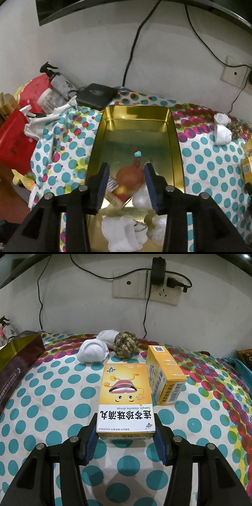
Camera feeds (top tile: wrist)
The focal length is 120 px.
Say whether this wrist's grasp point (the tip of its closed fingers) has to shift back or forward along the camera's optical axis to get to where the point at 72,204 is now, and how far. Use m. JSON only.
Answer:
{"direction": "back", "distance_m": 0.072}

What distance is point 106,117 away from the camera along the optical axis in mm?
286

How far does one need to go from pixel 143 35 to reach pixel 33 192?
0.610m

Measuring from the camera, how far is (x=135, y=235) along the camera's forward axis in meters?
0.107

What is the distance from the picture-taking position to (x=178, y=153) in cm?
19.2

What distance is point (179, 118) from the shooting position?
0.315 metres

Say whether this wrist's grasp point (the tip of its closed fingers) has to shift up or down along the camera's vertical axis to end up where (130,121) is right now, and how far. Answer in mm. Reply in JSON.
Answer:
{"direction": "up", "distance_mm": 55}

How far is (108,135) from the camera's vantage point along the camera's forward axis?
280mm

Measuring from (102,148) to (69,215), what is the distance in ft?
0.695

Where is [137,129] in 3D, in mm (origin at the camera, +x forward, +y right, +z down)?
(288, 28, 8)

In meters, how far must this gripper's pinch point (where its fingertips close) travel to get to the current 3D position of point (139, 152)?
0.123

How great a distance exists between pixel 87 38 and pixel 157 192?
1.342 ft

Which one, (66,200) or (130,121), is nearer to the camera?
(66,200)

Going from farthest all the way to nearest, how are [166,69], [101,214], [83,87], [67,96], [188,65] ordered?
[83,87], [67,96], [166,69], [188,65], [101,214]

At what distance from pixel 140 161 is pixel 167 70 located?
0.866ft

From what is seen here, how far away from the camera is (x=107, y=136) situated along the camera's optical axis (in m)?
0.278

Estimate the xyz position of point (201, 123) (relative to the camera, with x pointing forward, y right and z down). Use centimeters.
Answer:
(29.8, 22.2, -1.0)

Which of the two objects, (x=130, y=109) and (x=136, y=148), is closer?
(x=136, y=148)

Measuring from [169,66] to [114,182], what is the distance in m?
0.328

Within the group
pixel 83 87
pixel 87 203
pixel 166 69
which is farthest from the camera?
pixel 83 87

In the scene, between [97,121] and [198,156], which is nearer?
[198,156]

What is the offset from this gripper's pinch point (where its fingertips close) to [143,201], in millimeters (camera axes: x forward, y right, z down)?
(21, 25, 68)

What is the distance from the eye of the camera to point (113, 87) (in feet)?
1.329

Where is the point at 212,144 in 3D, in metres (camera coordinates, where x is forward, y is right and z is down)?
(0.250, 0.228, 0.045)

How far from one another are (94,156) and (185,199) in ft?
0.588

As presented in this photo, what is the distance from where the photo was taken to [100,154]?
247mm

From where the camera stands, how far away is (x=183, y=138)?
270 mm
